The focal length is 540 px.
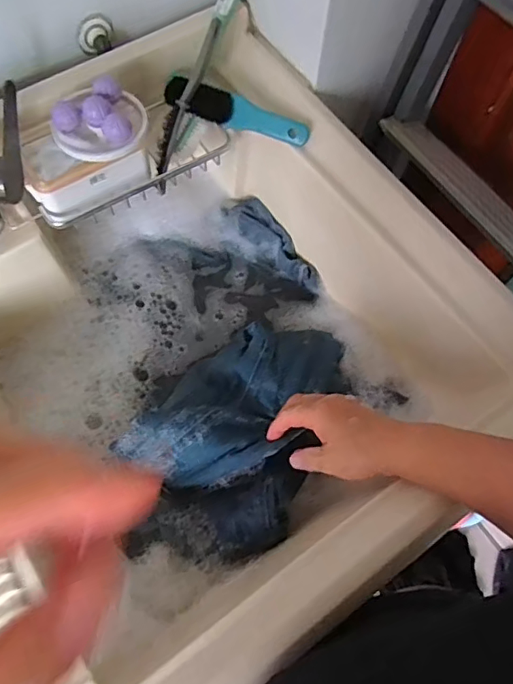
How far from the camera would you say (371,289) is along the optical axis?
61.0 centimetres

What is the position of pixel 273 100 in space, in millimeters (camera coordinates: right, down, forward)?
(19, -280, 623)

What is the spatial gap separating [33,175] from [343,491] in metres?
0.453

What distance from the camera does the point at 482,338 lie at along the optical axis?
1.696ft

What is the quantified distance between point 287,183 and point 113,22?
262 millimetres

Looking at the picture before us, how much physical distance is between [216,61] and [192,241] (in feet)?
0.713

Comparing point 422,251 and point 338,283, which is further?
point 338,283

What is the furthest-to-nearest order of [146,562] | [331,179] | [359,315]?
[359,315], [331,179], [146,562]

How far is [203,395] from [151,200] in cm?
28.7

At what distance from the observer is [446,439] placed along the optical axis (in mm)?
421

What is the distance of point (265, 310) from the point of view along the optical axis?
678 millimetres

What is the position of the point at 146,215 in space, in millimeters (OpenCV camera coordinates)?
(-146, -167, 712)

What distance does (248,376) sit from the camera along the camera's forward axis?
58.2 cm

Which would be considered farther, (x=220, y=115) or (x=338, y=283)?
(x=338, y=283)

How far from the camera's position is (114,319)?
0.661m

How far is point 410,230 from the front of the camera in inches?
21.75

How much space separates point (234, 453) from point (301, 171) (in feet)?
1.053

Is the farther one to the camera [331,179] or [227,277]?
[227,277]

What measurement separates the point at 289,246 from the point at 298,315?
90 millimetres

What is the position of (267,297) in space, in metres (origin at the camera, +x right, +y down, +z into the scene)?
(0.013, -0.057, 0.684)

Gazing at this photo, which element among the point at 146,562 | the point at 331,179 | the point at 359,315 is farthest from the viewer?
the point at 359,315

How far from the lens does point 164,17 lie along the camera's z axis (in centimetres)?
62.4

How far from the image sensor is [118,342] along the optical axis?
0.650m
